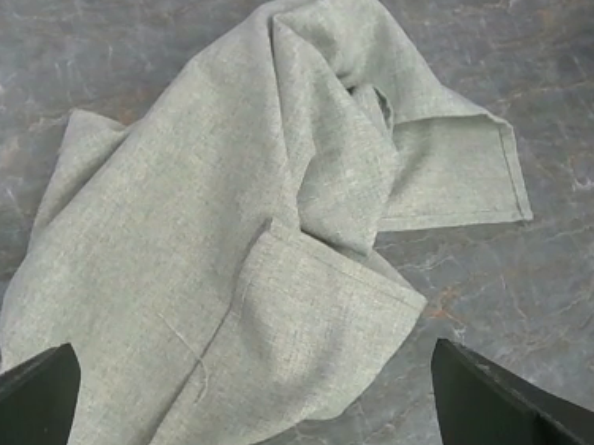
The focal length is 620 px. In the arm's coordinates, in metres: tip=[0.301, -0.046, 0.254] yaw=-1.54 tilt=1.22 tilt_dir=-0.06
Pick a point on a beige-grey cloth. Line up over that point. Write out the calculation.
Beige-grey cloth: pixel (211, 277)
Where the gripper would land: (171, 438)
Error right in the picture ≈ 0.021 m
Error up in the picture ≈ 0.103 m
Picture right, in the arm's axes = (cos(yaw), sin(yaw)) = (cos(-1.54), sin(-1.54)) = (0.031, -1.000)
Picture up, in the arm's axes = (-sin(yaw), cos(yaw)) = (1.000, 0.031)
Move = error right × picture right + error up × picture up = 0.021 × (0.031, -1.000) + 0.103 × (1.000, 0.031) = (0.104, -0.018) m
New position = tip + move = (0.301, -0.046) + (0.104, -0.018) = (0.405, -0.064) m
Length of the move = √(0.104² + (-0.018)²) = 0.106 m
Lined up before moving (within 0.02 m)? 0.106 ≥ 0.02, so no
